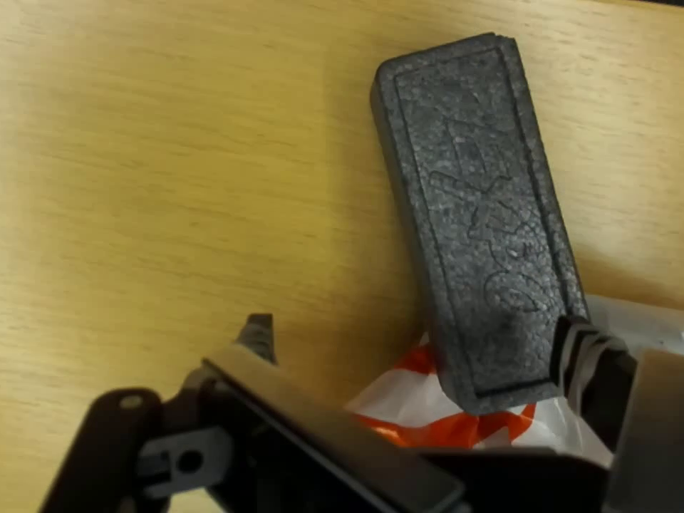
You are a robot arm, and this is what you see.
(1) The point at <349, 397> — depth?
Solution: 24.6 cm.
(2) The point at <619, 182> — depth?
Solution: 22.6 cm.
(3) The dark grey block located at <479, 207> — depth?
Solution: 17.4 cm.
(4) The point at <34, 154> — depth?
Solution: 20.8 cm.
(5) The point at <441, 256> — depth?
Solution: 17.3 cm.
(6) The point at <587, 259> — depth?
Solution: 23.4 cm.
